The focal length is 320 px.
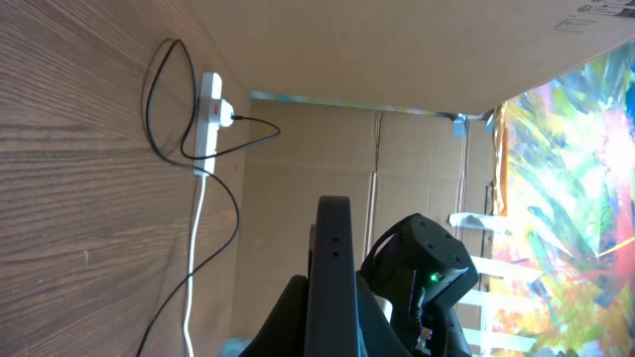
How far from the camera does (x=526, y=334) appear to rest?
1.110 m

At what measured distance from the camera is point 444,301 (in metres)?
0.272

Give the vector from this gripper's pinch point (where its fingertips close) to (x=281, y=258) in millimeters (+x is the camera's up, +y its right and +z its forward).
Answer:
(-235, -125, 999)

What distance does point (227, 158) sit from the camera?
0.870 metres

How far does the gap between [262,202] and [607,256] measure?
122.4cm

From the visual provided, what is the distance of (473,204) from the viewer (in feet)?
3.659

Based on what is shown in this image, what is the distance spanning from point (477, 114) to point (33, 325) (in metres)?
1.163

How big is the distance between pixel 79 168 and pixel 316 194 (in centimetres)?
81.8

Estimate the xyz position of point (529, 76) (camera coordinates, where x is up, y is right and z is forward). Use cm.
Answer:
(23.3, 48.1, 72.7)

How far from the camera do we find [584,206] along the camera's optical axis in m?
1.125

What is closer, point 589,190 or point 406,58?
point 406,58

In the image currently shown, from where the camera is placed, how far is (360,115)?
112.0 centimetres

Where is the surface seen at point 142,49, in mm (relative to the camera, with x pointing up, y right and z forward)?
(170, -230, 418)

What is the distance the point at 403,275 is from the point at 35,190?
0.317 meters

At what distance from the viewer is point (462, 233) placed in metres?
1.109

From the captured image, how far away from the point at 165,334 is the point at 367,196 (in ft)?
2.410

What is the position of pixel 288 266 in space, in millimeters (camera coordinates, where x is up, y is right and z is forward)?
(-296, -102, 1095)

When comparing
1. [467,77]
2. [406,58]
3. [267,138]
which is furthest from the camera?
[267,138]

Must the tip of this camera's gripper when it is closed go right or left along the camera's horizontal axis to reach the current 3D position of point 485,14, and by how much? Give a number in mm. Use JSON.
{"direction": "right", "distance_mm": 269}

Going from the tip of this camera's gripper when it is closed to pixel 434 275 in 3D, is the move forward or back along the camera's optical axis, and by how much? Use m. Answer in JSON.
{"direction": "forward", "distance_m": 0.149}

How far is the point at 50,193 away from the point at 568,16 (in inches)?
28.14

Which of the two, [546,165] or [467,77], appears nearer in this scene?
[467,77]

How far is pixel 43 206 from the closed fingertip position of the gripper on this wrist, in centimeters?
30.9

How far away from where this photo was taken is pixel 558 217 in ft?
3.680

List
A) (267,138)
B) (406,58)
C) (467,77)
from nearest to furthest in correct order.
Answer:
(406,58) → (467,77) → (267,138)

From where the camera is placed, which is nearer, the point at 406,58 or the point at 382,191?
the point at 406,58

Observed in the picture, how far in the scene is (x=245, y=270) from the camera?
3.573ft
